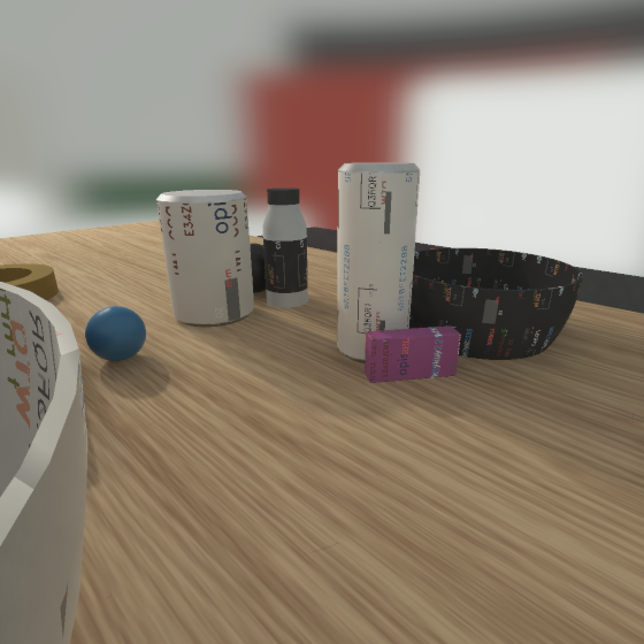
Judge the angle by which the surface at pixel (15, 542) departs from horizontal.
approximately 83 deg

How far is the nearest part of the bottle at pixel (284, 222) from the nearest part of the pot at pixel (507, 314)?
approximately 9 cm

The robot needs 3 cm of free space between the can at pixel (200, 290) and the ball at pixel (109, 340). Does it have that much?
yes

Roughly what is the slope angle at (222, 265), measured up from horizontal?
approximately 90 deg

